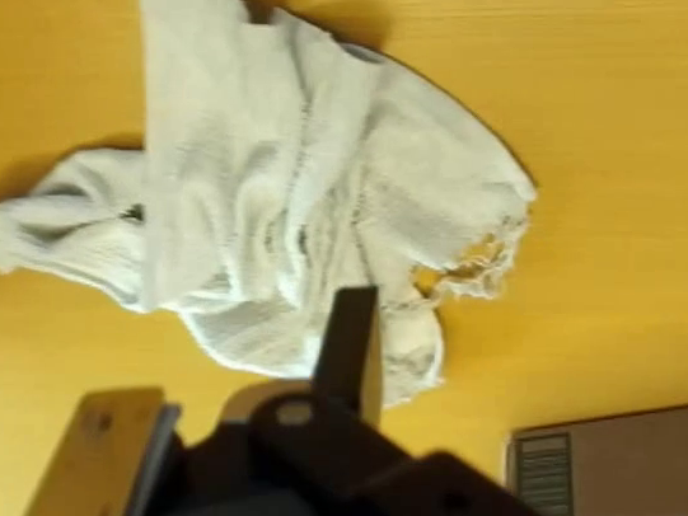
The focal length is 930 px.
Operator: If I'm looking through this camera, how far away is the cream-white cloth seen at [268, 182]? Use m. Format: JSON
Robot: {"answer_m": 0.490}
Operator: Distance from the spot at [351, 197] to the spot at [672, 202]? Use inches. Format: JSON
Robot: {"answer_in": 7.0}
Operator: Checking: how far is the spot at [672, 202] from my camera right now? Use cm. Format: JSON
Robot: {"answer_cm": 49.9}
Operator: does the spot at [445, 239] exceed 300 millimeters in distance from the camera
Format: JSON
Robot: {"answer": true}
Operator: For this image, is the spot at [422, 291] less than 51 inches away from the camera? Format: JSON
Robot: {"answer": true}
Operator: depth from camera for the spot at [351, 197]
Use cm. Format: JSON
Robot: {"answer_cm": 51.2}
